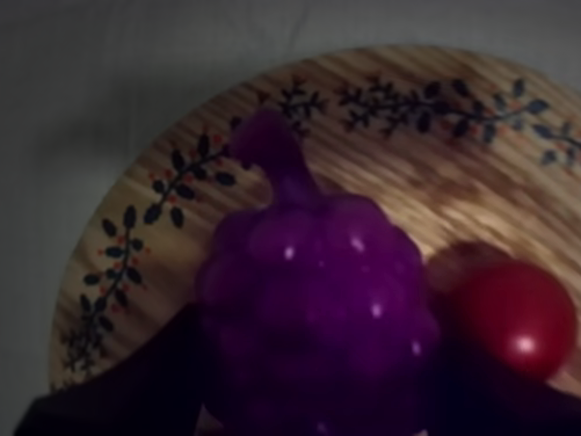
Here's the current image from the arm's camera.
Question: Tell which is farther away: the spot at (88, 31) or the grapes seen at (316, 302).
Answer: The spot at (88, 31).

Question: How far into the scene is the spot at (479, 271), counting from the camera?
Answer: Approx. 0.121 m.

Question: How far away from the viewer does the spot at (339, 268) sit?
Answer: Approx. 0.098 m.

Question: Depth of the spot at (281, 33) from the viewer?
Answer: Approx. 0.158 m.

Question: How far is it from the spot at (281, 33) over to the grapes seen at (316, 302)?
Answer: Approx. 0.107 m.

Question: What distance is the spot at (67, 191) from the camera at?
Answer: Approx. 0.170 m.

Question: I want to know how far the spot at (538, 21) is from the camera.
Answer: Approx. 0.149 m.

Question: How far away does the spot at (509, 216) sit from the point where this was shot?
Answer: Approx. 0.149 m.

